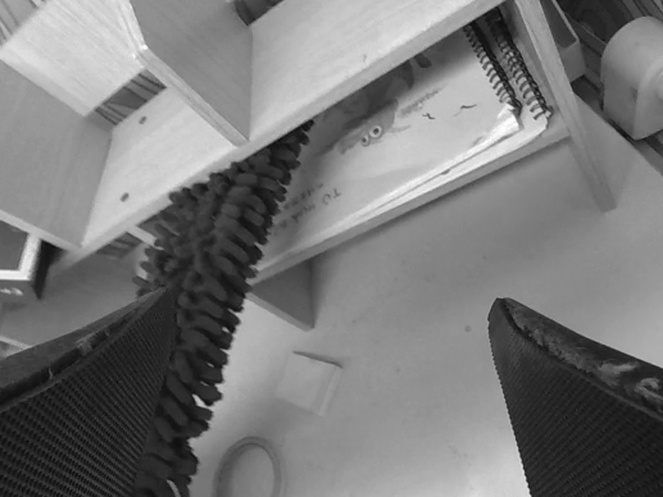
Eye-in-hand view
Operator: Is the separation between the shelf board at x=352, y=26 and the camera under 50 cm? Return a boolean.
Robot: True
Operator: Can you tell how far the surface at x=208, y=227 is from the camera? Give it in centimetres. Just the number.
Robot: 34.2
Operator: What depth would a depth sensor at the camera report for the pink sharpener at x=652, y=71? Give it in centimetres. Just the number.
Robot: 40.1
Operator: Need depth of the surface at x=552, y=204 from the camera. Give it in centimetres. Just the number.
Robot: 46.9
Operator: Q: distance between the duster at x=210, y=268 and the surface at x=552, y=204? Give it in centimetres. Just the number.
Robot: 32.1
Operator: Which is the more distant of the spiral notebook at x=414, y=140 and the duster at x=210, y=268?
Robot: spiral notebook
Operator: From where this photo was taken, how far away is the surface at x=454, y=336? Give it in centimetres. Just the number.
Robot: 46.5
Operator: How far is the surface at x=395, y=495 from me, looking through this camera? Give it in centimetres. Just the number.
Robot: 42.8
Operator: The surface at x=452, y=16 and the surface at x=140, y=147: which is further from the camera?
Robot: surface at x=140, y=147
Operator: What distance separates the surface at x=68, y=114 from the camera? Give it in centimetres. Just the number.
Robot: 46.5
